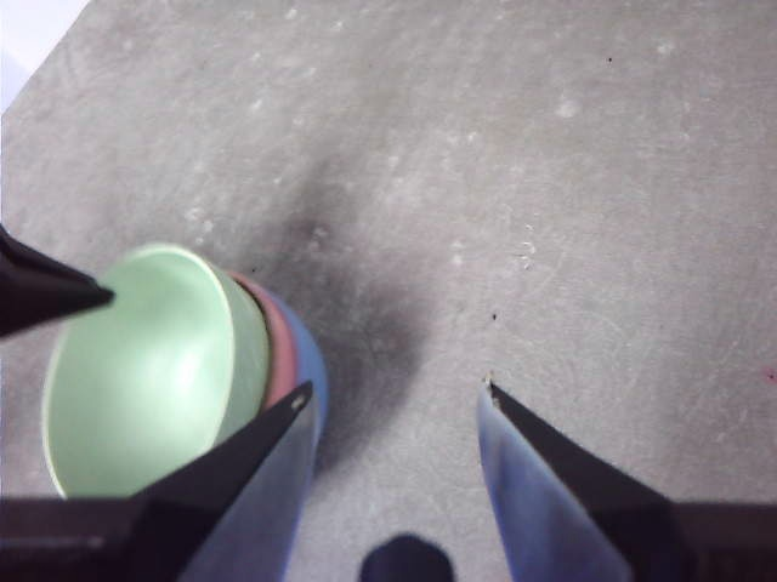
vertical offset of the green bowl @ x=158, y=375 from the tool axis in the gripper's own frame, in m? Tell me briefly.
It's 0.099 m down in the gripper's frame.
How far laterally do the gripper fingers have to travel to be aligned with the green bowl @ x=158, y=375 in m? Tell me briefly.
My estimate is 0.147 m to the left.
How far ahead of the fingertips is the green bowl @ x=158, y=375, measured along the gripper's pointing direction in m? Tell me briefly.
Approx. 0.181 m.
